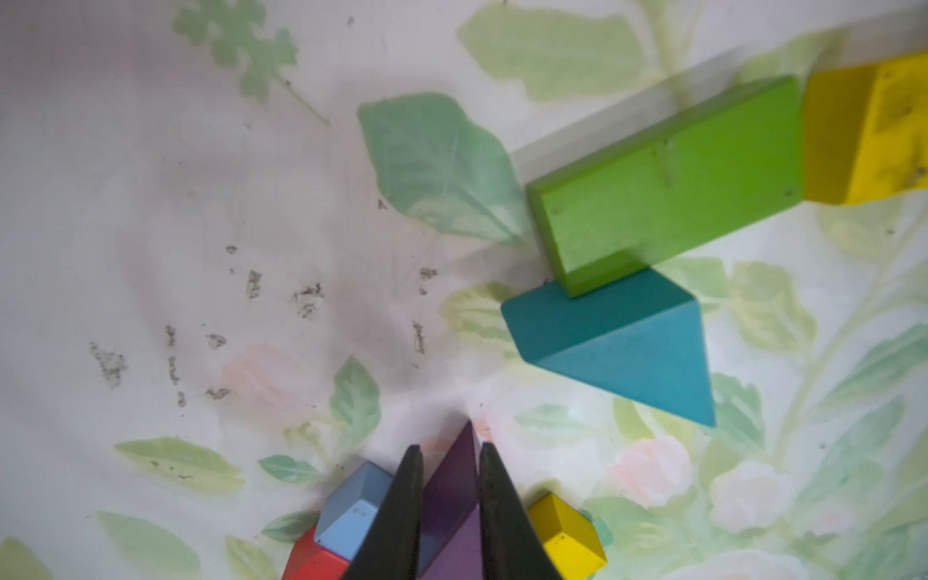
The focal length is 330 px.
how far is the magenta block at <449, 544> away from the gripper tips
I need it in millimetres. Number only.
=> 18
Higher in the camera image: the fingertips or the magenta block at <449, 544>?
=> the fingertips
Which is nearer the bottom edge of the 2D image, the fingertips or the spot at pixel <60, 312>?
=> the fingertips
